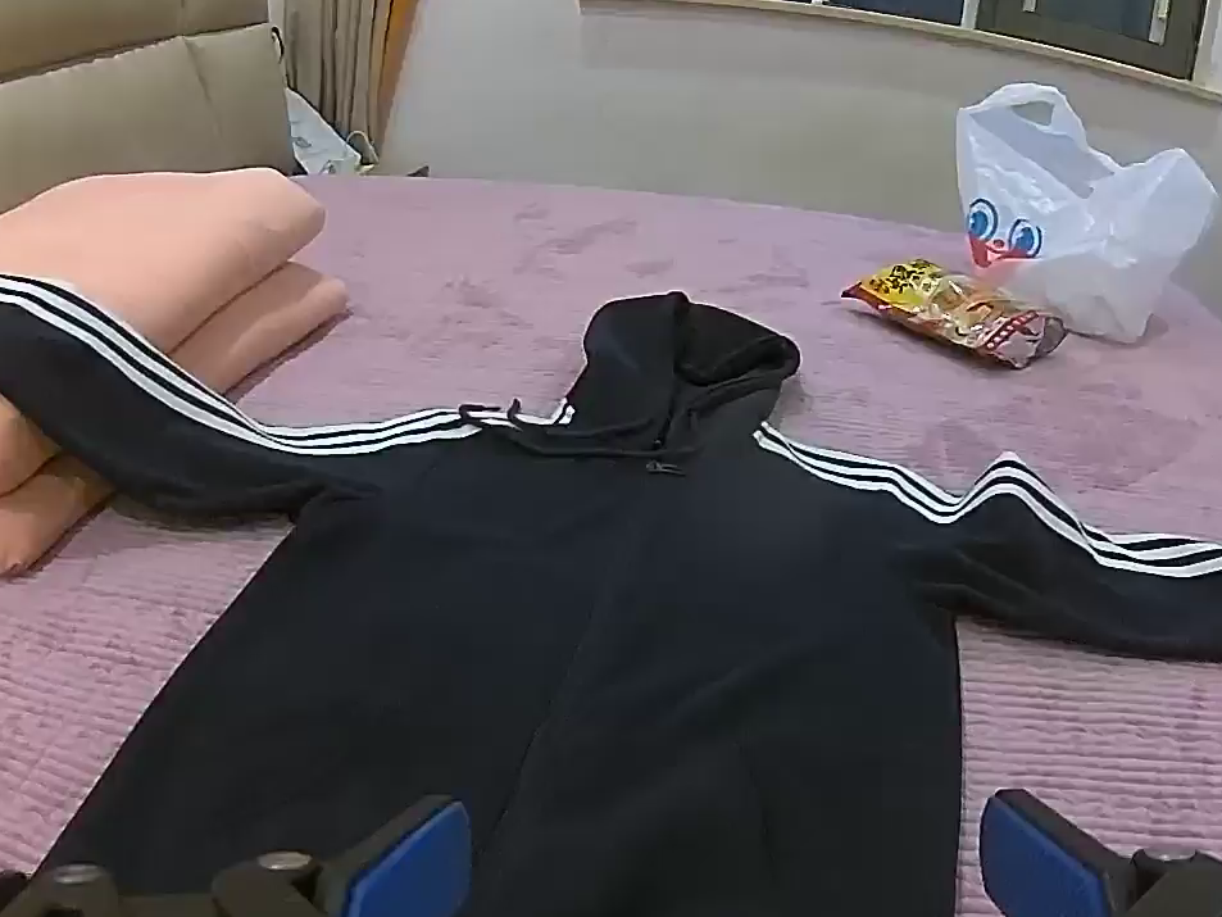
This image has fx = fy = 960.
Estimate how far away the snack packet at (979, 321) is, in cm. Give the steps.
Actual size ≈ 24.7 cm
Edge pixels: (873, 274), (1049, 352)
Apparent size = √((1049 - 873)² + (352 - 274)²) = 193 px
Depth = focal length × actual size / apparent size = 960 × 24.7 / 193 = 122.9 cm
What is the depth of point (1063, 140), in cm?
136.2
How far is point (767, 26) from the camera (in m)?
2.032
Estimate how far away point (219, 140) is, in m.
1.553
